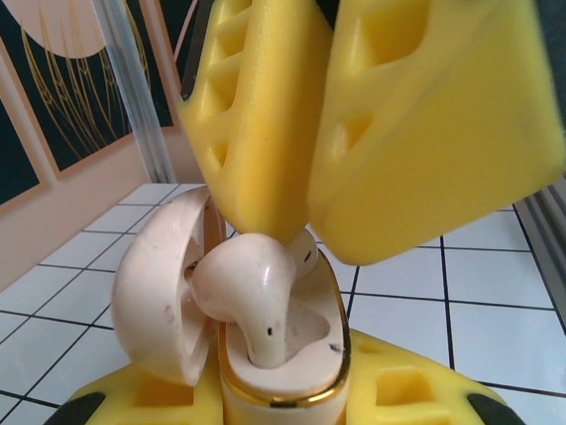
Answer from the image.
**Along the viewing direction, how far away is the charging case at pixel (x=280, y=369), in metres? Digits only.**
0.061

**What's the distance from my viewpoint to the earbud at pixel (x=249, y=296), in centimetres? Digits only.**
5.9

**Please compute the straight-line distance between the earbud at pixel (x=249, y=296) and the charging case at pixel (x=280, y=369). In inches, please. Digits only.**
0.5

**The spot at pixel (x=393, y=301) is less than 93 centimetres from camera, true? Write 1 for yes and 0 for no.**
1

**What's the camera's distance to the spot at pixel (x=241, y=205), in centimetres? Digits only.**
6.7

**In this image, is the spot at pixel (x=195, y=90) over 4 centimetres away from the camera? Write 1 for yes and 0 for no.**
1

